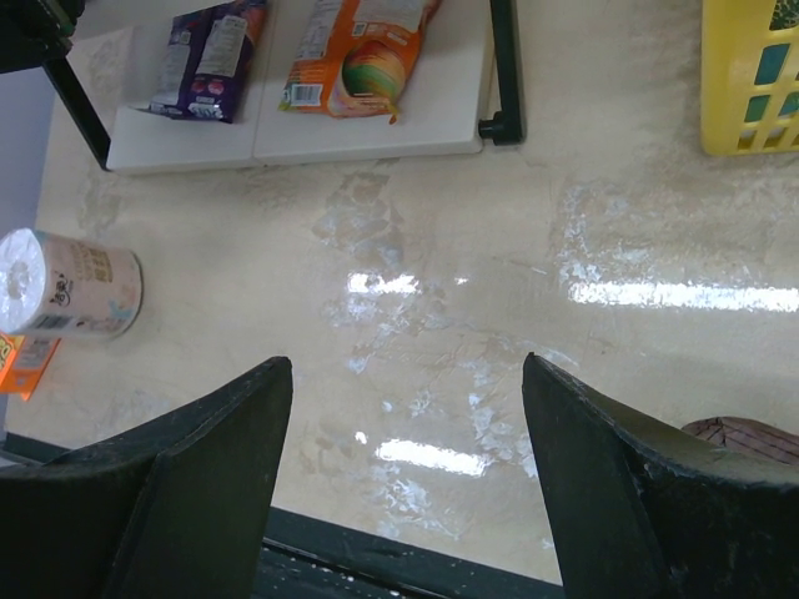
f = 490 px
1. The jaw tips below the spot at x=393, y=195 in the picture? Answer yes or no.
Yes.
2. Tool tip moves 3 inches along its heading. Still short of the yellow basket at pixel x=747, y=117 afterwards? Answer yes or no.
yes
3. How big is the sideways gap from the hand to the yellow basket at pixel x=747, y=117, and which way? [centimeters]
It's 18.2 centimeters right.
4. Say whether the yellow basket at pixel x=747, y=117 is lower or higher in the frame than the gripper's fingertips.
The yellow basket at pixel x=747, y=117 is higher in the frame.
